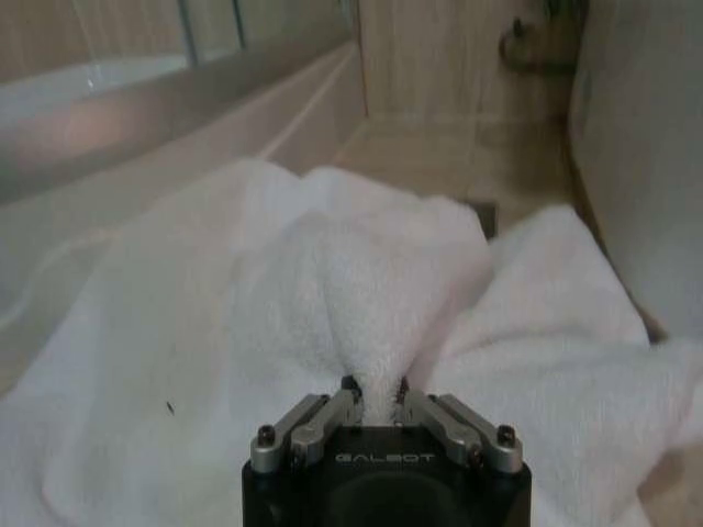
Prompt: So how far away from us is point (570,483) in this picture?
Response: 0.179 m.

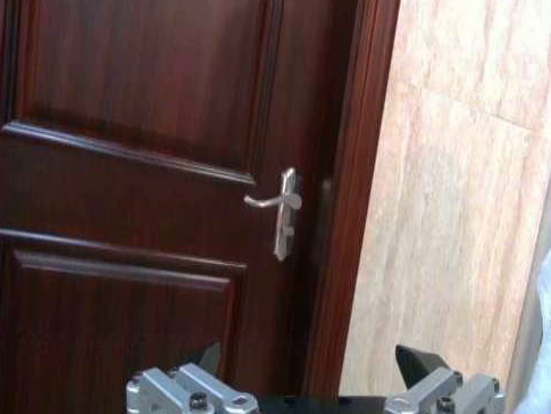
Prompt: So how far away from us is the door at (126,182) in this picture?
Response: 0.671 m.

